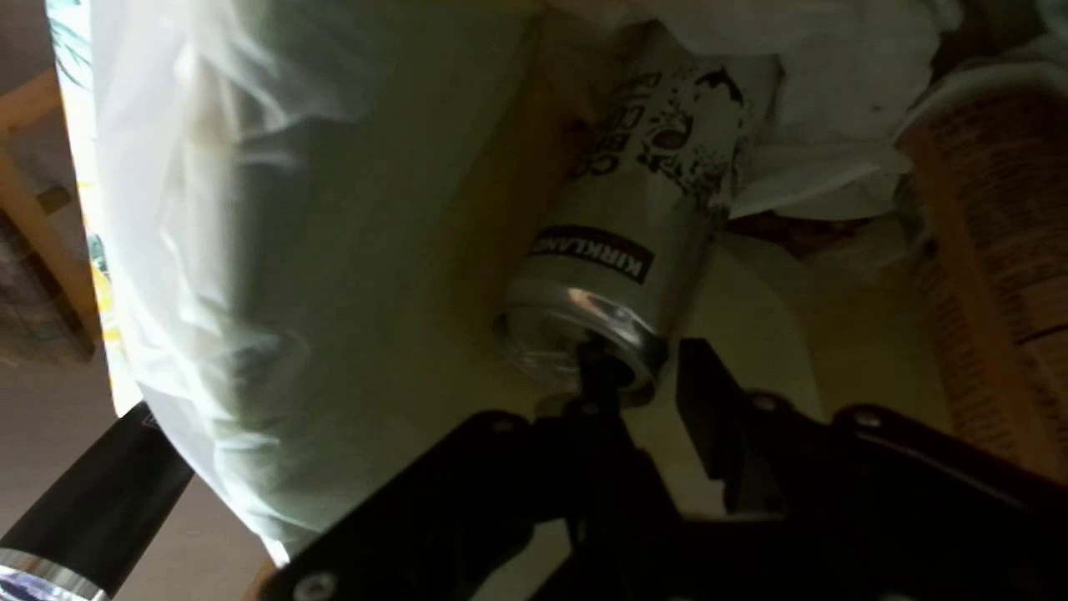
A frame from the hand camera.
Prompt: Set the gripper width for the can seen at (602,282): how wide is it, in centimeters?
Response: 4.5 centimeters

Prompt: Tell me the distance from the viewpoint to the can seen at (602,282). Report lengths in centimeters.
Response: 15.6 centimeters

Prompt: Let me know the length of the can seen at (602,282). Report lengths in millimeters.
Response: 116 millimeters

